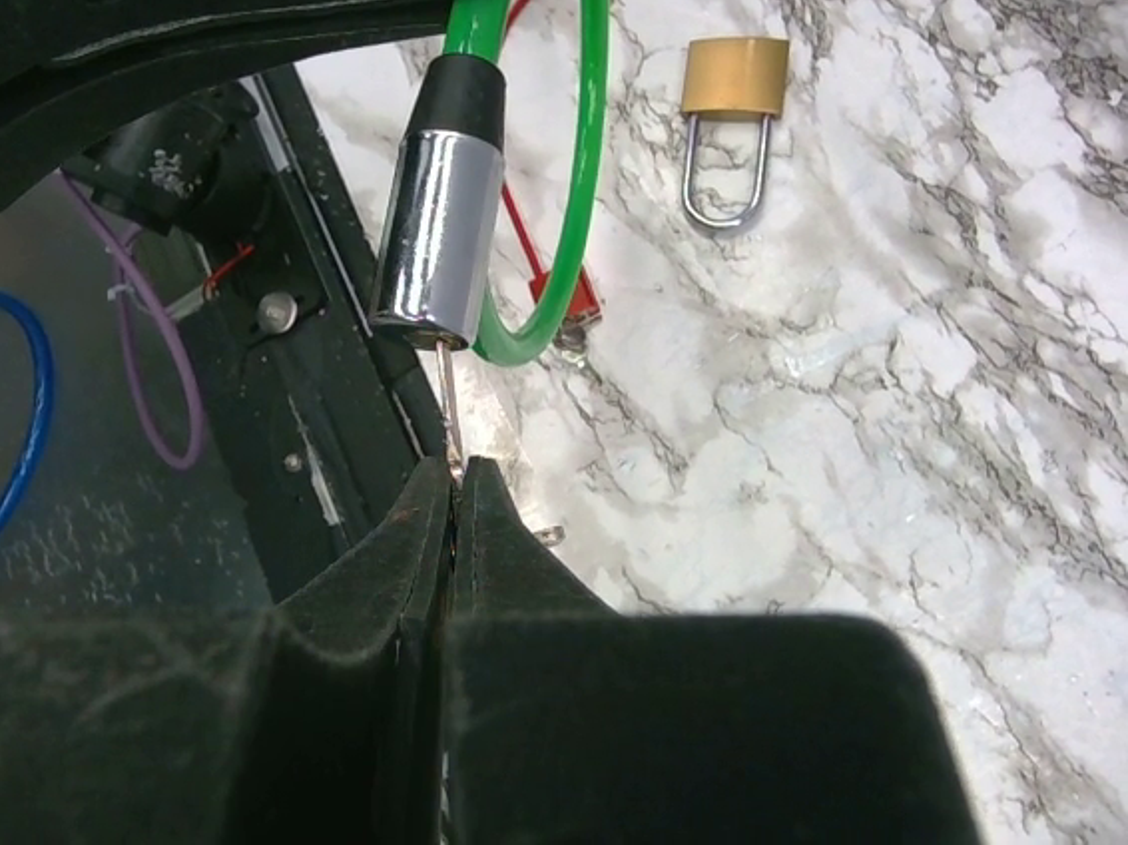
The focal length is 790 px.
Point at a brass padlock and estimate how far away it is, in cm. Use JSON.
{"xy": [736, 76], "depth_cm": 44.5}
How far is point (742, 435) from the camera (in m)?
0.427
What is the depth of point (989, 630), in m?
0.375
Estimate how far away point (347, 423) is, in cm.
50.3
